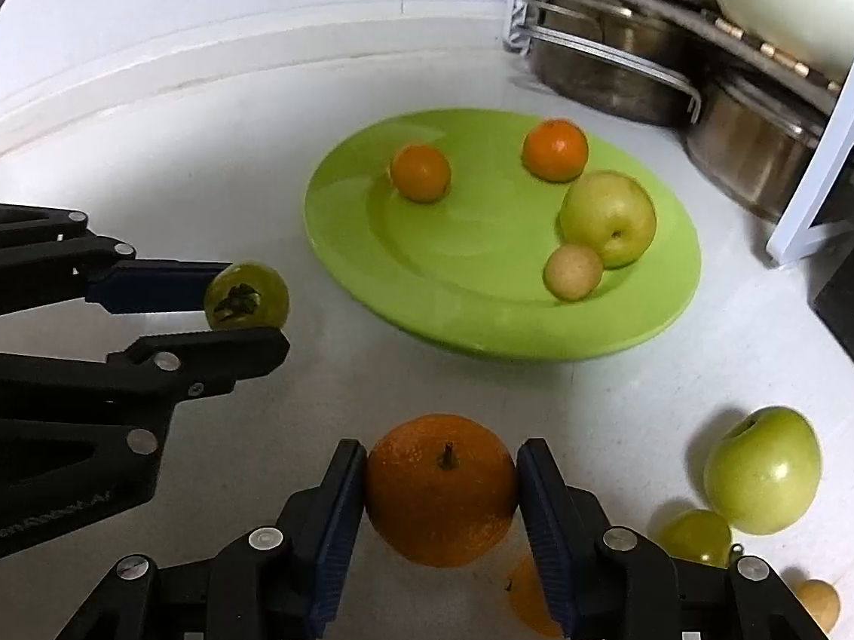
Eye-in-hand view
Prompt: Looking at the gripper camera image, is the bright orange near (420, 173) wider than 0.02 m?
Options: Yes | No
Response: Yes

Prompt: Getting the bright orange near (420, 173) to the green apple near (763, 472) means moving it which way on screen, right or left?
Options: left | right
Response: right

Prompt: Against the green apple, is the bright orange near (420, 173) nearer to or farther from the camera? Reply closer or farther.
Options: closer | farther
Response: farther

